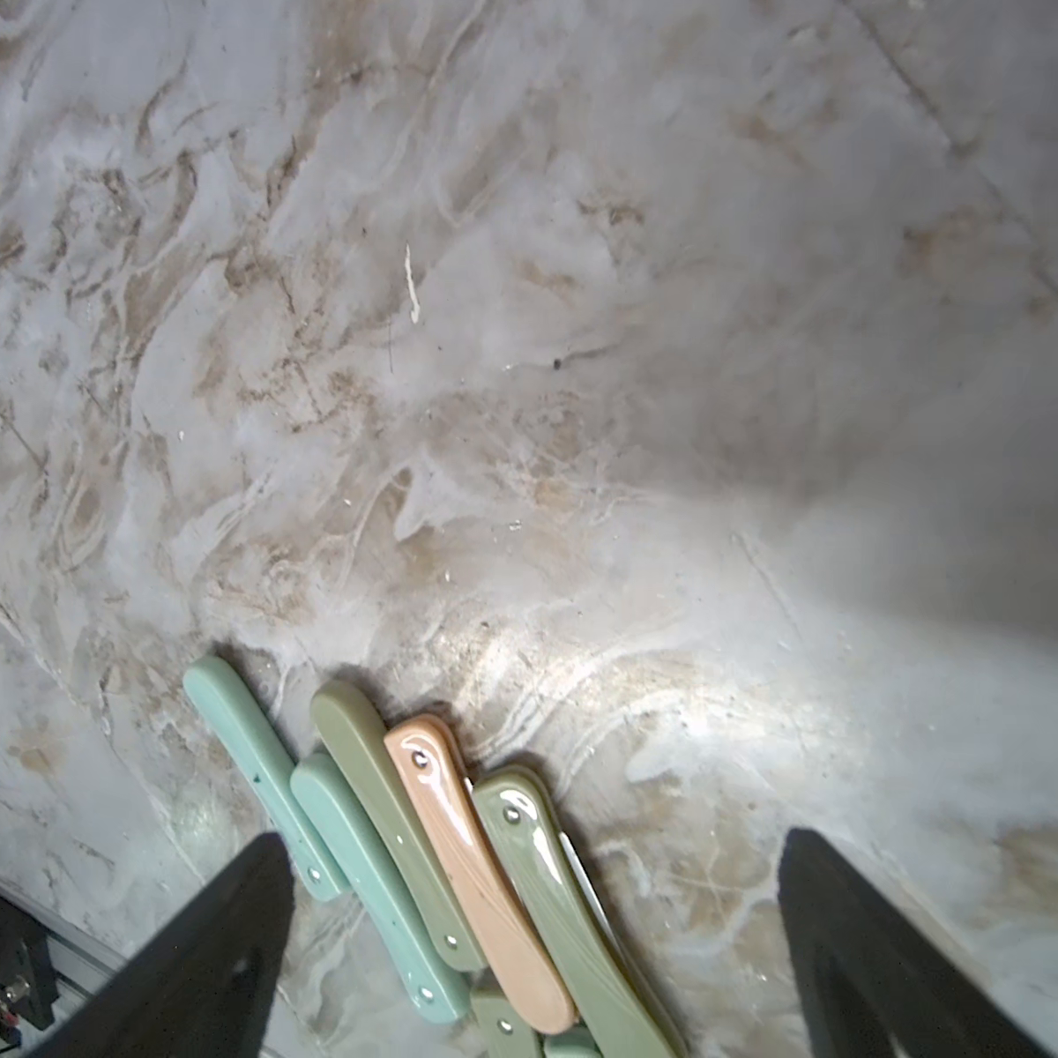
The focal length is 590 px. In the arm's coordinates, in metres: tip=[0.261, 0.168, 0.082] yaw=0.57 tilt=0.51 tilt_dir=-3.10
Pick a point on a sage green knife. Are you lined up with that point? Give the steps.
Sage green knife: at (348, 721)
Spot straight below the gripper: (656, 681)
Error right in the picture ≈ -0.098 m
Error up in the picture ≈ -0.030 m
Picture right, in the arm's axes = (cos(yaw), sin(yaw)) = (cos(0.57), sin(0.57)) = (0.842, 0.540)
Picture up, in the arm's axes = (-sin(yaw), cos(yaw)) = (-0.540, 0.842)
Move = error right × picture right + error up × picture up = -0.098 × (0.842, 0.540) + (-0.030) × (-0.540, 0.842) = (-0.066, -0.078) m
New position = tip + move = (0.261, 0.168) + (-0.066, -0.078) = (0.195, 0.090) m
Distance to move = √((-0.066)² + (-0.078)²) = 0.102 m
Lined up (within 0.02 m)? 0.102 ≥ 0.02, so no
